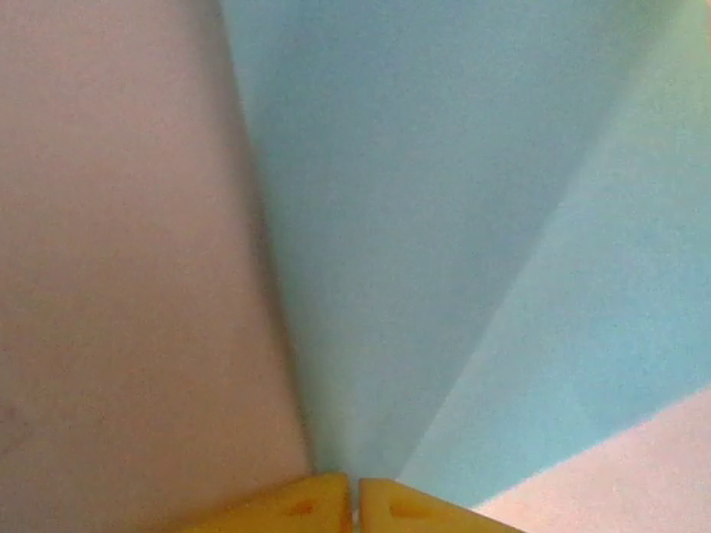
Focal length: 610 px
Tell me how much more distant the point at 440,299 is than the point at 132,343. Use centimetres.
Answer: 2.3
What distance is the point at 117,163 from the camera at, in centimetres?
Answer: 6.9
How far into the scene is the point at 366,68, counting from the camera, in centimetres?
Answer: 8.3
